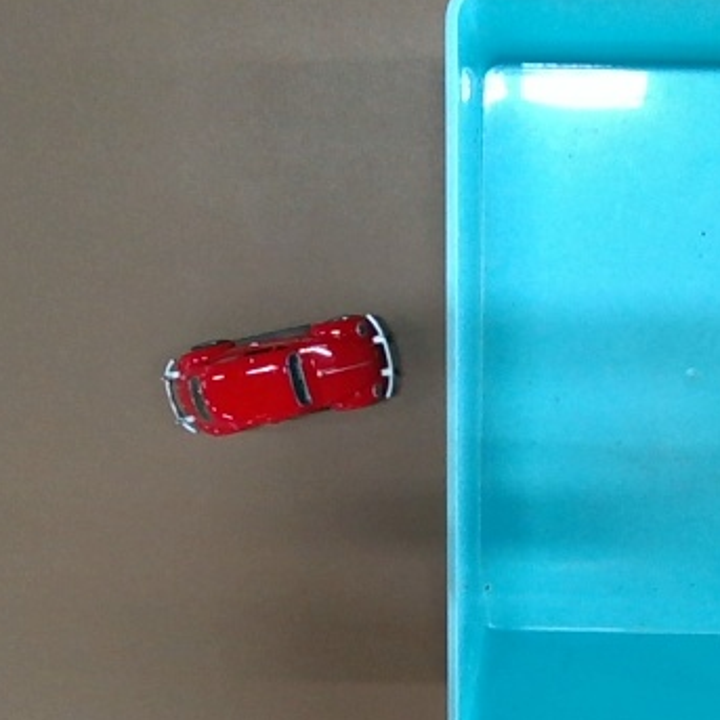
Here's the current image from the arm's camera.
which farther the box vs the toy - The toy
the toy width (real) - 0.04 m
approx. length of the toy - 0.11 m
